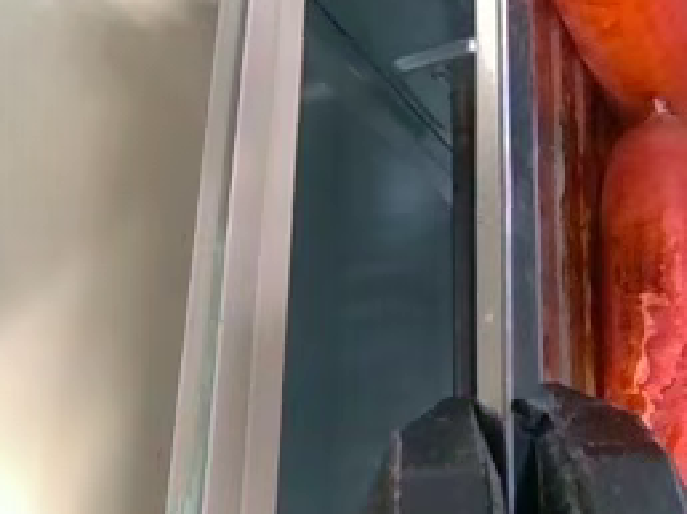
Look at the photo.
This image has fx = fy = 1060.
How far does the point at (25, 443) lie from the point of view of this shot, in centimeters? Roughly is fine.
24
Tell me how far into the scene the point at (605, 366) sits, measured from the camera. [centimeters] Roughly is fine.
12
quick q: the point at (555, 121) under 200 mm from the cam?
Yes.
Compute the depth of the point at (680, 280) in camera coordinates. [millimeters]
124
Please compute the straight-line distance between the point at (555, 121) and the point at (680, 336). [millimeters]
30
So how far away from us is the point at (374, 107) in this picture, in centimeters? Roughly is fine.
24
